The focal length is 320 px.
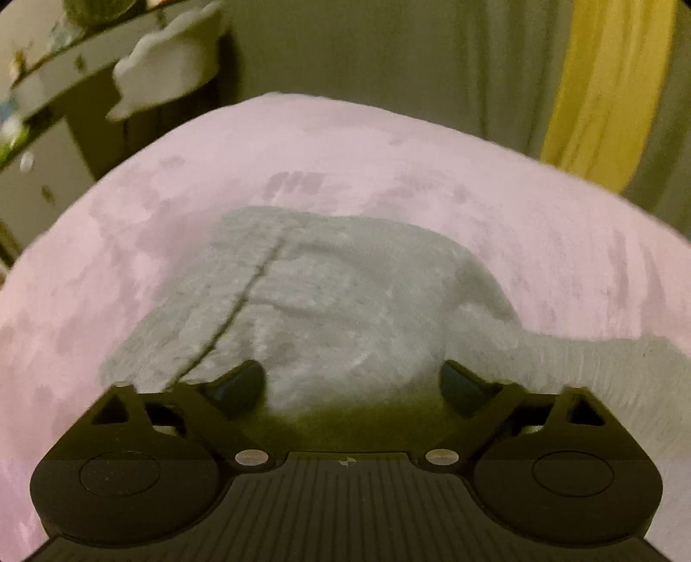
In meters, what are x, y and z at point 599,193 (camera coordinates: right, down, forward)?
(0.331, -0.124, 0.314)

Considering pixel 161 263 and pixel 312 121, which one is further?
pixel 312 121

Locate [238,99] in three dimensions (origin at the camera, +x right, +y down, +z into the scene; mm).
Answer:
(-502, -880, 1272)

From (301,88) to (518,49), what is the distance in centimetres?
82.0

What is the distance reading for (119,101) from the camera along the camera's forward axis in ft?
2.89

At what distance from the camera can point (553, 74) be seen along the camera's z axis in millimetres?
639

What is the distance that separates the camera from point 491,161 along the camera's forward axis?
0.33m

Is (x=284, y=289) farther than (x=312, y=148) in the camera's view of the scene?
No

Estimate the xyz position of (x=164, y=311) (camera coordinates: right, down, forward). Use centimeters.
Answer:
(-9.8, 1.2, 15.7)

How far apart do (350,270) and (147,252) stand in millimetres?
198

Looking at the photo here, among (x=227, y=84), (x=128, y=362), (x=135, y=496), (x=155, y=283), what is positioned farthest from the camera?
(x=227, y=84)

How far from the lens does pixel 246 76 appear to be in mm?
1158

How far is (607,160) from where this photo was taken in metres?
0.72

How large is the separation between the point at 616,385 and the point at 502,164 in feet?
0.92

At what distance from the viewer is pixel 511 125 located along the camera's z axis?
32.69 inches

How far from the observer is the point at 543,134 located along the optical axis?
2.580 feet

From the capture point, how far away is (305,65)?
1.01 metres

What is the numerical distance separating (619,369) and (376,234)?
175 millimetres

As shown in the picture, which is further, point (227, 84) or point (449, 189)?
point (227, 84)

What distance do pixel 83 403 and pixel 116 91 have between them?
1319mm

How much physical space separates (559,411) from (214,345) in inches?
5.56

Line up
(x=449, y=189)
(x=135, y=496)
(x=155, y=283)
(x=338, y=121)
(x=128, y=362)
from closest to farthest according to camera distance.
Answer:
1. (x=135, y=496)
2. (x=128, y=362)
3. (x=155, y=283)
4. (x=449, y=189)
5. (x=338, y=121)

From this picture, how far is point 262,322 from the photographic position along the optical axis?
0.15 m
